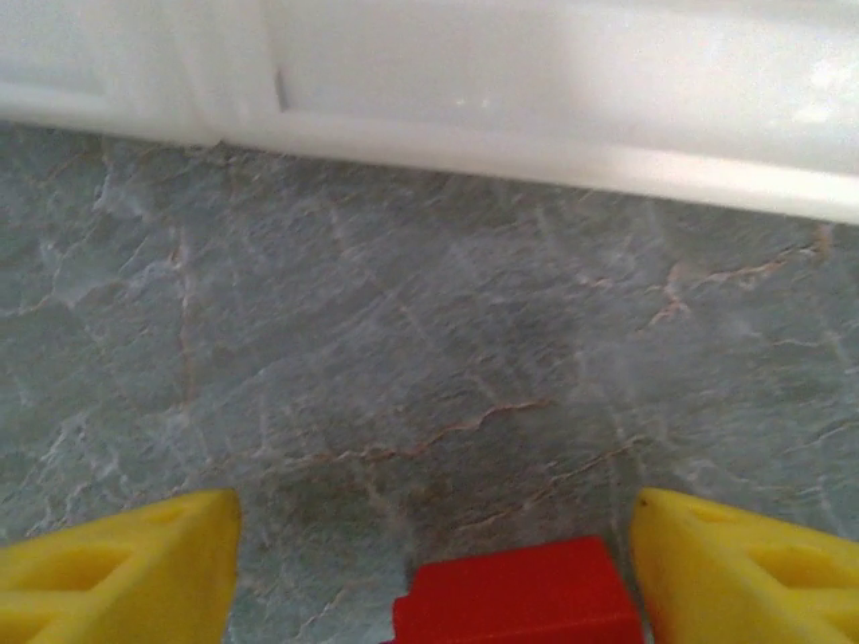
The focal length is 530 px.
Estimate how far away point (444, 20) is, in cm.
6.9
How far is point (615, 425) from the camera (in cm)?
10.8
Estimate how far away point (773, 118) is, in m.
0.070
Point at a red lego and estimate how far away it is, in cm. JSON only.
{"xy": [516, 608], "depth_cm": 8.9}
